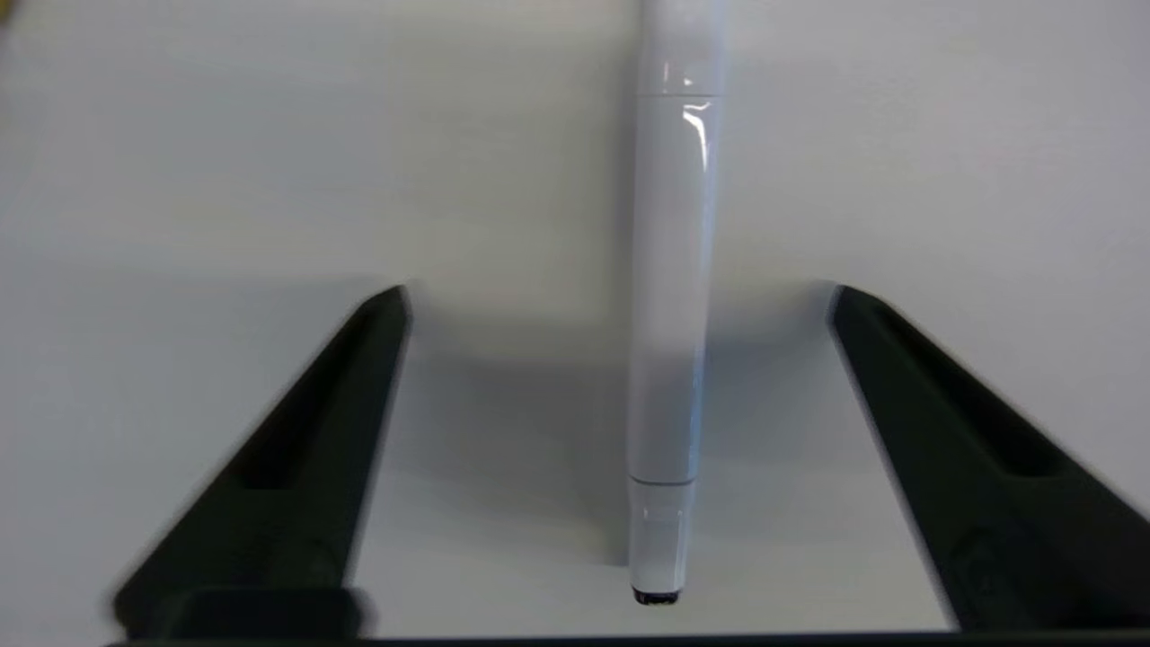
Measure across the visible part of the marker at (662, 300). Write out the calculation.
Physical size ≈ 1.6 cm
Edges: (632, 299), (707, 303)
Size in pixels = √((707 - 632)² + (303 - 299)²) = 75 px
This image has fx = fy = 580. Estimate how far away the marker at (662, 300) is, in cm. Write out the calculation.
Distance from the camera = focal length × physical size / size in pixels = 580 × 1.6 / 75 = 12.4 cm
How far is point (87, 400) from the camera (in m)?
0.146
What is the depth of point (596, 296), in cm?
13.3
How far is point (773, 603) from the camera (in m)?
0.158
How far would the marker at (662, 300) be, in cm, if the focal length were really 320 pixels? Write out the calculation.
Distance from the camera = focal length × physical size / size in pixels = 320 × 1.6 / 75 = 6.8 cm
